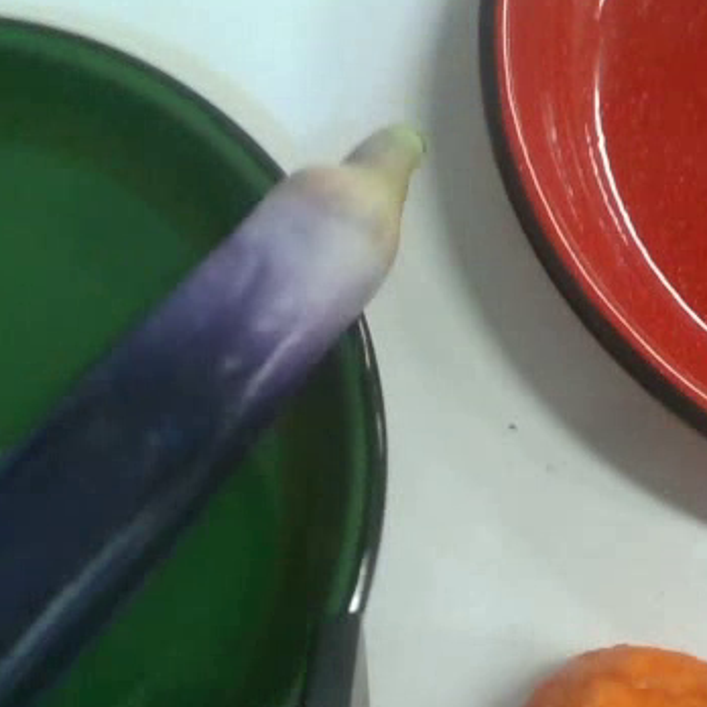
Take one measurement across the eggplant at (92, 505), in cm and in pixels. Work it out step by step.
Actual size ≈ 3.4 cm
Edge pixels: (29, 439), (149, 566)
Size in pixels = sqrt((149 - 29)^2 + (566 - 439)^2) = 175 px
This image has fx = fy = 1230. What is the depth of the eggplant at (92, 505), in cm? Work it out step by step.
Depth = focal length * actual size / size in pixels = 1230 * 3.4 / 175 = 23.9 cm
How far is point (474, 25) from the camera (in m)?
0.324
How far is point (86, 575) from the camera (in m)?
0.235
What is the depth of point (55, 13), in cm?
32.6
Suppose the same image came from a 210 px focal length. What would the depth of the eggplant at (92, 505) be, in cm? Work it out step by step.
Depth = focal length * actual size / size in pixels = 210 * 3.4 / 175 = 4.1 cm
